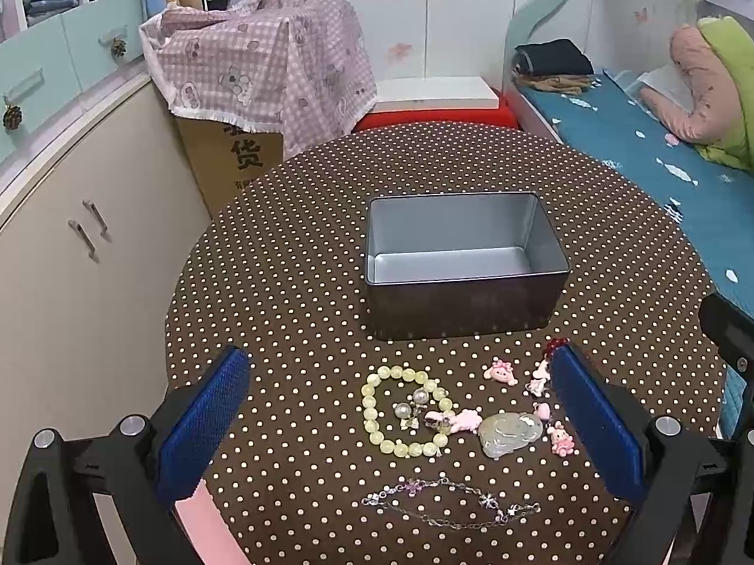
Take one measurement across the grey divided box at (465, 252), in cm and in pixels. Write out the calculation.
Physical size ≈ 11.7 cm
Edge pixels: (463, 193), (470, 334)
Apparent size = sqrt((470 - 463)^2 + (334 - 193)^2) = 141 px
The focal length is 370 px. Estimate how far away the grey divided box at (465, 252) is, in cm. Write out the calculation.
Distance from the camera = focal length * physical size / apparent size = 370 * 11.7 / 141 = 30.7 cm
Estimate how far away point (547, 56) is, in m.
1.358
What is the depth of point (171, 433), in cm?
6.3
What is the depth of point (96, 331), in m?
0.614
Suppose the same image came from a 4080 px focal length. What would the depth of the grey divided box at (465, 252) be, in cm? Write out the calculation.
Distance from the camera = focal length * physical size / apparent size = 4080 * 11.7 / 141 = 338.6 cm
